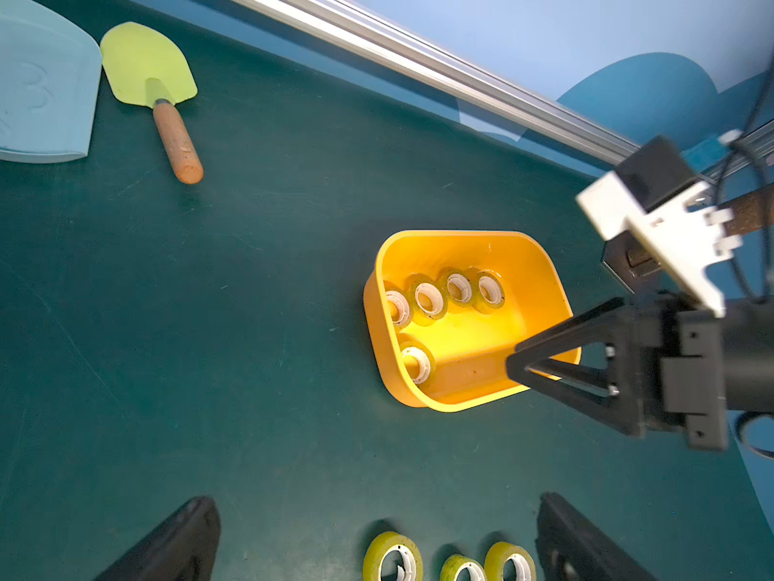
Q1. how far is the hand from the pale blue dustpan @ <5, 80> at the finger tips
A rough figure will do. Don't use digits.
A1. Four hundred eight millimetres

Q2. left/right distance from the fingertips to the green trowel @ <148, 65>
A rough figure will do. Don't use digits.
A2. Left by two hundred twenty millimetres

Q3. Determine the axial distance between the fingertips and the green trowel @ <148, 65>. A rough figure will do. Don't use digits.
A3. Three hundred sixteen millimetres

